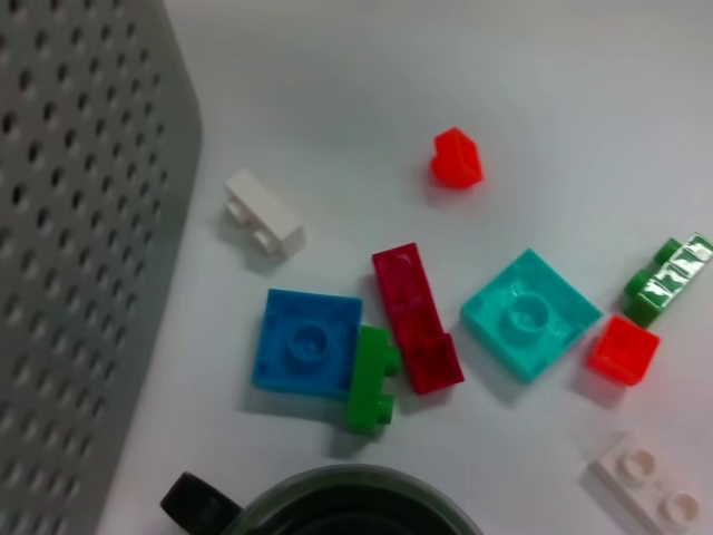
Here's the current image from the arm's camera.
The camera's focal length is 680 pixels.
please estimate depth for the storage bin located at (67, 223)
Approximately 157 millimeters
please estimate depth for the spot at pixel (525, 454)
Approximately 208 millimeters
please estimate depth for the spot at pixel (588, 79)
Approximately 258 millimeters
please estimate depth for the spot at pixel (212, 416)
Approximately 218 millimeters
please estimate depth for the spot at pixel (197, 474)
Approximately 211 millimeters
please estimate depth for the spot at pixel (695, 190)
Approximately 238 millimeters
